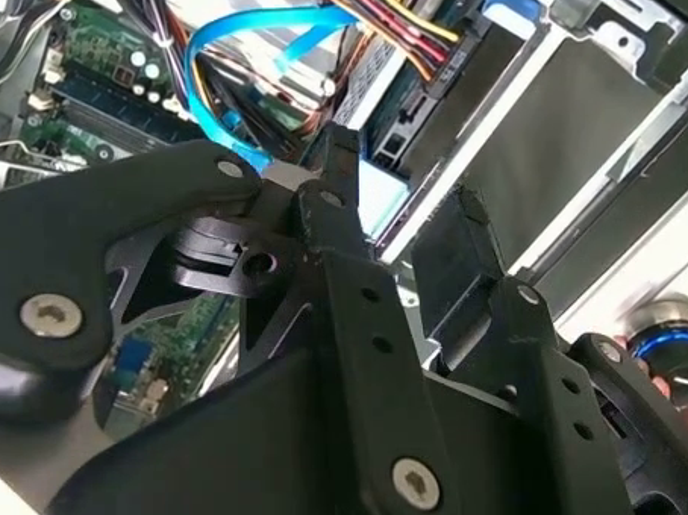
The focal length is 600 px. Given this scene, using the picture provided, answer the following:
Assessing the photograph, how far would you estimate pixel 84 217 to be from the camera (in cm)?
8.1

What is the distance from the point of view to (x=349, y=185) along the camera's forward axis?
0.406ft

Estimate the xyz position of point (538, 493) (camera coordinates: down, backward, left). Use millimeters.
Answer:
(30, -77, -25)

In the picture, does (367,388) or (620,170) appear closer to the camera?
(367,388)

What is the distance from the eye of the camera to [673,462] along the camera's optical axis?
96 millimetres

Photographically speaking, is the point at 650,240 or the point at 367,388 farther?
the point at 650,240

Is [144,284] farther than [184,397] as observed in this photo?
No

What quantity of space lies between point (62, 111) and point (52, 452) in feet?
1.081

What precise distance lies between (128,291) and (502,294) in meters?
0.069

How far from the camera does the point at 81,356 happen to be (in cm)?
6.4

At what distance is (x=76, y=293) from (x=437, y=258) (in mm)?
91

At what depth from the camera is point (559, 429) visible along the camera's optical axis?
0.270 feet

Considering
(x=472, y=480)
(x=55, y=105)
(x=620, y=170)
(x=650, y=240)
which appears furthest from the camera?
(x=650, y=240)

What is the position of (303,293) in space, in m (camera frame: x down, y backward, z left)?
(0.006, -0.096, 0.006)

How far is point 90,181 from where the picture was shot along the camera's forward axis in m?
0.088

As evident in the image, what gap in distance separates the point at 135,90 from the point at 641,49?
0.261 m

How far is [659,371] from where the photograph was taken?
0.428m

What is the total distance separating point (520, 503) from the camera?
0.254 ft

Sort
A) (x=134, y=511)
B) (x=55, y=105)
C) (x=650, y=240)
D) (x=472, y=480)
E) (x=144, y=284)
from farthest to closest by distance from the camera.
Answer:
(x=650, y=240) → (x=55, y=105) → (x=144, y=284) → (x=472, y=480) → (x=134, y=511)

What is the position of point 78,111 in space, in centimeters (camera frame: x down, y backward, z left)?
(-8.2, -33.4, 14.9)

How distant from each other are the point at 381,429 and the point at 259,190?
0.056m

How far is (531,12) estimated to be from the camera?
0.180 metres

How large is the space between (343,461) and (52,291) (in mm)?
38
